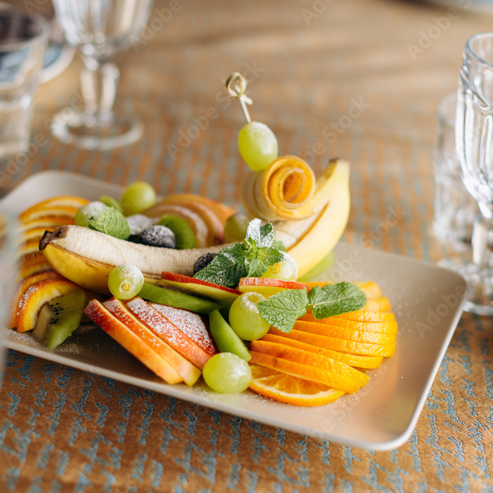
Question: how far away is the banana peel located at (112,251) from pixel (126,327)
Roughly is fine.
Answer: The distance is about 2 inches.

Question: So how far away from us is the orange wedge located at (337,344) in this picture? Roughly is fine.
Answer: Roughly 22 inches from the viewpoint.

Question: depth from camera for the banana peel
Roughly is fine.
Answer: The banana peel sits about 23 inches away.

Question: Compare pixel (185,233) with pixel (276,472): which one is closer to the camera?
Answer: Pretty sure it's pixel (276,472).

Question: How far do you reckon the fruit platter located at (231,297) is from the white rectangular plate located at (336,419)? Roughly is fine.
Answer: It's about 4 inches.

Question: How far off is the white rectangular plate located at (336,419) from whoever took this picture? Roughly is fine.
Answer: Depth: 21 inches.

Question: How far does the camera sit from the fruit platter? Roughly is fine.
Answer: Its depth is about 23 inches.

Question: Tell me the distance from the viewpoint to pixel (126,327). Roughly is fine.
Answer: Roughly 21 inches from the viewpoint.

